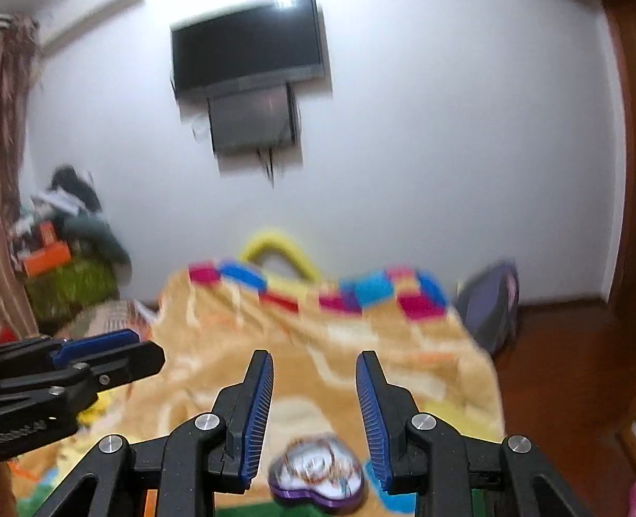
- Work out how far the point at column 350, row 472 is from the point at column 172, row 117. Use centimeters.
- About 169.7 centimeters apart.
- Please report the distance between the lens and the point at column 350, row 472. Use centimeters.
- The point at column 350, row 472 sits about 28.7 centimeters away.
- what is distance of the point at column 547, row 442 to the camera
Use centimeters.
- 80.1 centimeters, roughly.
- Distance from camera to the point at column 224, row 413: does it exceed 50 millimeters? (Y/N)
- Y
